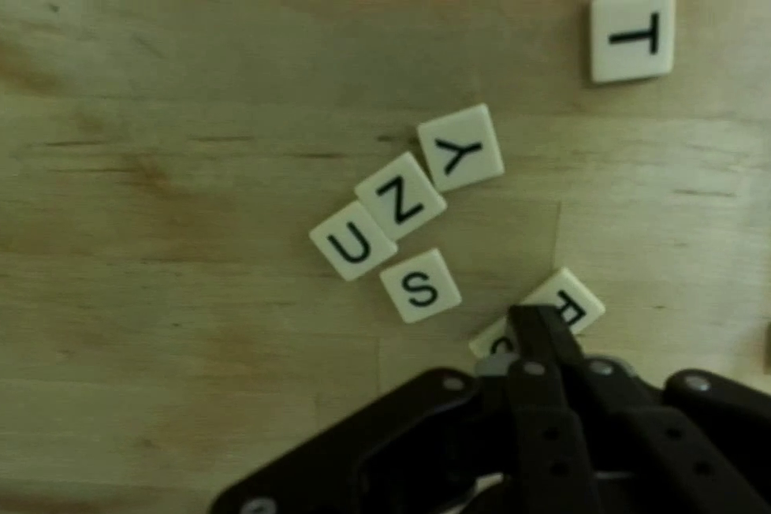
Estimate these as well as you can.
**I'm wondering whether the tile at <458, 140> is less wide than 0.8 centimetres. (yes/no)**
no

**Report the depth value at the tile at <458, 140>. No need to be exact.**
15 centimetres

